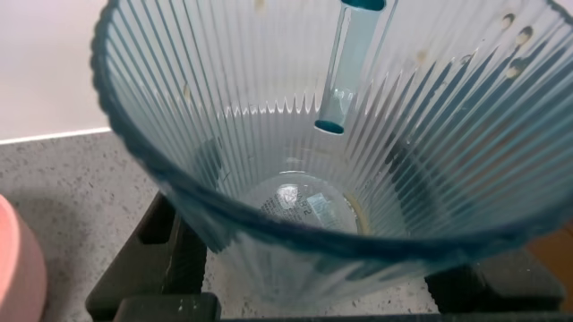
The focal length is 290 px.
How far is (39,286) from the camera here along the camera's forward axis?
0.552 feet

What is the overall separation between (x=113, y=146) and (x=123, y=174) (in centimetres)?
4.3

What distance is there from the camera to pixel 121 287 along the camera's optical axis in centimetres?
6.4

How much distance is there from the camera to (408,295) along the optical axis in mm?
203

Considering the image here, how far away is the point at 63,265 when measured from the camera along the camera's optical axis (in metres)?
0.215

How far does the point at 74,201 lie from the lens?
0.250 metres

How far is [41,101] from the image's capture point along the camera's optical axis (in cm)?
27.1

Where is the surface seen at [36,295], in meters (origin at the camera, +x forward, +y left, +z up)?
(0.163, 0.140, -0.078)

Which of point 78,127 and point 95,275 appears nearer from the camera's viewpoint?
point 95,275

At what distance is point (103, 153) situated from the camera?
0.285 m

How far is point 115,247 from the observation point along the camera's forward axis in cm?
22.5

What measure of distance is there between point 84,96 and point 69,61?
0.036 metres

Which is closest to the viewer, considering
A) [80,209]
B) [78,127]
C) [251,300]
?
[251,300]

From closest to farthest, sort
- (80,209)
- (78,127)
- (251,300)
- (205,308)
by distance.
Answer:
(205,308) → (251,300) → (80,209) → (78,127)

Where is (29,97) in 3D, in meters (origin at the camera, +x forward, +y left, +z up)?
(0.266, 0.234, 0.058)

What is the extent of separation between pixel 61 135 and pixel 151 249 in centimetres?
30.5

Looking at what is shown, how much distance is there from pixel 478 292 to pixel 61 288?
254 mm

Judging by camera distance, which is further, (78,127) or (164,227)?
(78,127)

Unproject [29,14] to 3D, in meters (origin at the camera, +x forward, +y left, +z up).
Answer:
(0.221, 0.194, 0.112)

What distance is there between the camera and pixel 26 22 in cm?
22.4

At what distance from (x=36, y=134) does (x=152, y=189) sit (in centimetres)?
15.1

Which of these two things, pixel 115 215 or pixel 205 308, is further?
pixel 115 215

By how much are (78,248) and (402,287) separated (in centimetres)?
24.7
